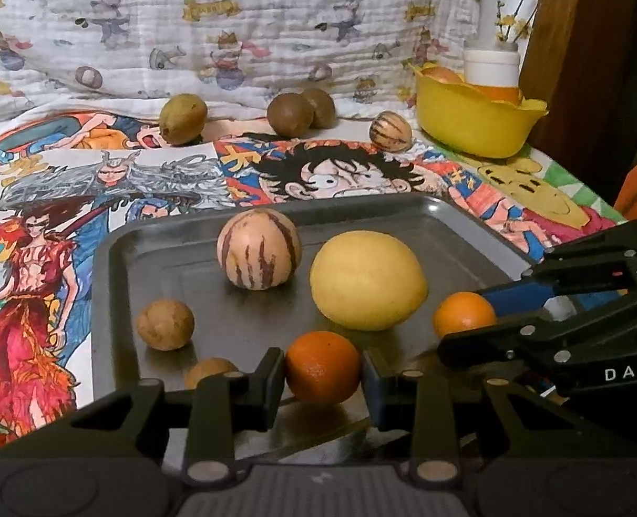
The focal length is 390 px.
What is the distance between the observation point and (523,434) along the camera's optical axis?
6.8 centimetres

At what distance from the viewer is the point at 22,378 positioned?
15.6 centimetres

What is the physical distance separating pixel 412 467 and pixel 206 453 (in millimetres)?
38

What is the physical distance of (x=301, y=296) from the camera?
0.799 ft

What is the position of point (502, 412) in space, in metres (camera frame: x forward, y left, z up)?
(0.081, -0.044, -0.037)

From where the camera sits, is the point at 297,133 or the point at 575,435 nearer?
the point at 575,435

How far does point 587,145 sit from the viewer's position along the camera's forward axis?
0.614 metres

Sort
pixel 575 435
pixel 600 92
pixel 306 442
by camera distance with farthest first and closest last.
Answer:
pixel 600 92 > pixel 306 442 > pixel 575 435

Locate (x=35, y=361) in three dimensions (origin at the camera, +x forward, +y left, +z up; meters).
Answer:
(0.167, 0.155, -0.056)

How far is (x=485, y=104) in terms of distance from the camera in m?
0.433

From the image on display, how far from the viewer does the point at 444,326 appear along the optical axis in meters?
0.197

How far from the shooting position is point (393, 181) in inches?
15.98

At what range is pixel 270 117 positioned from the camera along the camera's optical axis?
45.5 centimetres

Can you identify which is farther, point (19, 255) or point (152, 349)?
point (19, 255)

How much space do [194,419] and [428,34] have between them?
2.090ft

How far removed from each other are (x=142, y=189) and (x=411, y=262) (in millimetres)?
245

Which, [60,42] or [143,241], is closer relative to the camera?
[143,241]

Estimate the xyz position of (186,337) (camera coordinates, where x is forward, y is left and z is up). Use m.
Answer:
(0.184, 0.066, -0.039)

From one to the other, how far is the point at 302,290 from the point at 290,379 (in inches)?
3.98

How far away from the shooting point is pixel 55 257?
22.5 cm

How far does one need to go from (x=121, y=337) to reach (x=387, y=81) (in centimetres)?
54.1

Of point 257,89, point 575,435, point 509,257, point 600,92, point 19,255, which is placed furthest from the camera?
point 600,92

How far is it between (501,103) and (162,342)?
18.01 inches
